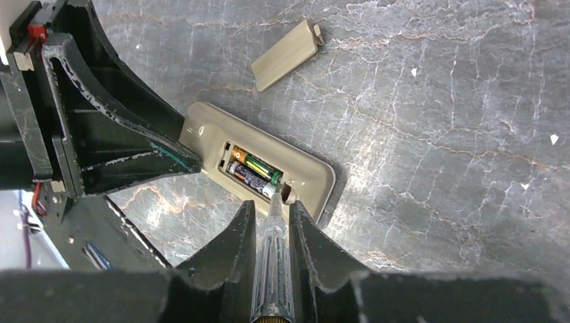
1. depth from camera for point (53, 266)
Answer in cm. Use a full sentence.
The distance between the lens and point (53, 266) is 43.7 cm.
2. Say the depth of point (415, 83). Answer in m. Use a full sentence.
The depth of point (415, 83) is 0.192 m.
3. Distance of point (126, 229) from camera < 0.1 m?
No
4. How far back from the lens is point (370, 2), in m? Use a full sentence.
Point (370, 2) sits 0.206 m from the camera.
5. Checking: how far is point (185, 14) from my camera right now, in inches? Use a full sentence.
Measured from the camera, point (185, 14) is 11.7 in away.
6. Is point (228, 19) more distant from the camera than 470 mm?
No
